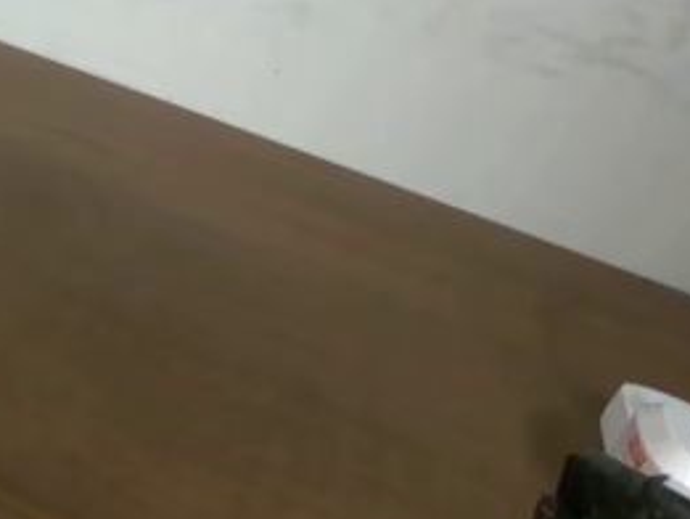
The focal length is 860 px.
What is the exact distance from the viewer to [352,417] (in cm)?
41.2

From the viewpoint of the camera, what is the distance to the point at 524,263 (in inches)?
24.38

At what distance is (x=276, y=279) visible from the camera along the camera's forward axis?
19.17 inches

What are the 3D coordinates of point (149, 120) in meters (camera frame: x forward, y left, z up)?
(0.600, 0.139, 0.099)

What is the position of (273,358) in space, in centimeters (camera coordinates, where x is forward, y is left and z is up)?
(42.5, 3.6, -4.8)

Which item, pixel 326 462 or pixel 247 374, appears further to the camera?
pixel 247 374

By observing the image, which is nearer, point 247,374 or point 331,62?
point 247,374

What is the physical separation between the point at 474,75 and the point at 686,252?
19.2 cm

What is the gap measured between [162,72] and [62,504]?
0.400 m

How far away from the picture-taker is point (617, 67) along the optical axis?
603 millimetres

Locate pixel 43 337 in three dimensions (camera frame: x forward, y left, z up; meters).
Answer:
(0.372, 0.134, -0.036)

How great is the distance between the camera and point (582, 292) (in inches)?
24.03

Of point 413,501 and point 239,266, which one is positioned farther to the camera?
point 239,266

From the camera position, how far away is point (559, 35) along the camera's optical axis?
23.45 inches

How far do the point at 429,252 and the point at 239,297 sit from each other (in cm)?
16.4

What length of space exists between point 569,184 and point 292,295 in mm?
257

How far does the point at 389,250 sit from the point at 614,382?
143mm

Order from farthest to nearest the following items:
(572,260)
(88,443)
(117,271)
1. (572,260)
2. (117,271)
3. (88,443)

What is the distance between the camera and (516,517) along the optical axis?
0.397 metres

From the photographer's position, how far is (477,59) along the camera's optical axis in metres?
0.607

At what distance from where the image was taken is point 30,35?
0.625 metres

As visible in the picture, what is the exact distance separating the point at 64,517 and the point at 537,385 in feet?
0.909

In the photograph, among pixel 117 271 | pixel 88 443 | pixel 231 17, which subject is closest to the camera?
pixel 88 443
